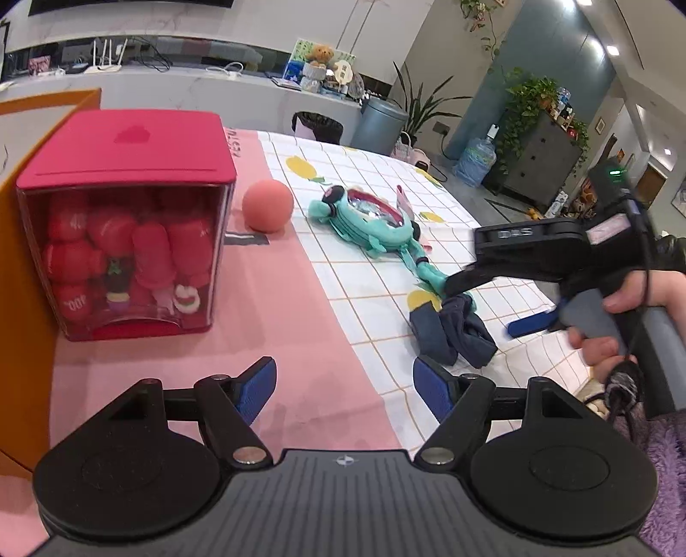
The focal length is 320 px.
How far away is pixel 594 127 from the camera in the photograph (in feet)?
9.095

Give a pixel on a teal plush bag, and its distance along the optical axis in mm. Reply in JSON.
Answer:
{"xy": [369, 223], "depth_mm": 343}

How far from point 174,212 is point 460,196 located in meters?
2.280

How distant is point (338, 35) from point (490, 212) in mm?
1625

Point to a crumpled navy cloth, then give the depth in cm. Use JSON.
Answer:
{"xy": [450, 332], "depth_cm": 26.3}

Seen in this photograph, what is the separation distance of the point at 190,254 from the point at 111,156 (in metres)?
0.073

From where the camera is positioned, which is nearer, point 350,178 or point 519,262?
point 519,262

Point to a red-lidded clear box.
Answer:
(124, 223)

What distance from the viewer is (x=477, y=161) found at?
2376 millimetres

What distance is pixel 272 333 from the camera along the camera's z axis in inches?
9.13

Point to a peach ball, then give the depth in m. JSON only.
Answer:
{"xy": [267, 206], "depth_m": 0.293}

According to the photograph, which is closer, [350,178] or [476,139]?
[350,178]

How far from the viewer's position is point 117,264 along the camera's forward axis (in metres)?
0.146

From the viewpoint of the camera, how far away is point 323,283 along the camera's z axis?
0.960 feet

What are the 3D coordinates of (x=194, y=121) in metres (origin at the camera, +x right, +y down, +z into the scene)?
(-0.100, -0.110, 0.177)

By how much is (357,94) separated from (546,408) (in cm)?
204.4

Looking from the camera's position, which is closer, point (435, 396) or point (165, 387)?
point (435, 396)

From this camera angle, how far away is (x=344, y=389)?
0.719ft

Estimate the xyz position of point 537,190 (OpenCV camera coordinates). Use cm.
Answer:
(207.0, -103.1, 288.0)

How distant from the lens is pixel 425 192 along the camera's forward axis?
22.90 inches

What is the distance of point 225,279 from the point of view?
252 mm

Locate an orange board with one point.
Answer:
[21,279]
